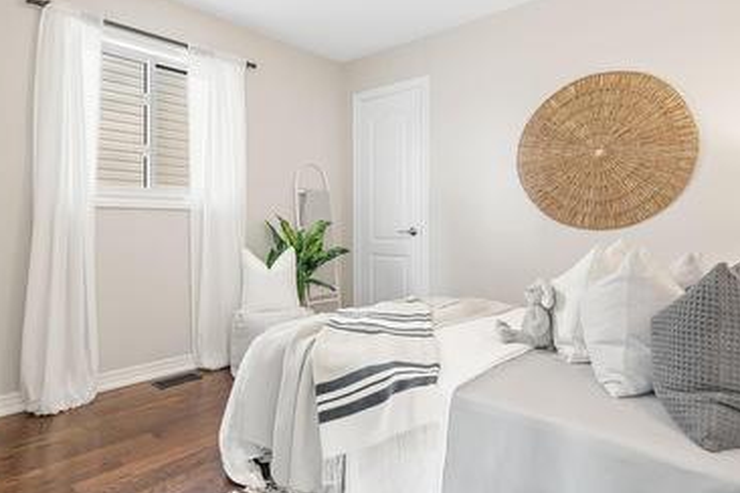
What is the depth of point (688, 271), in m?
1.508
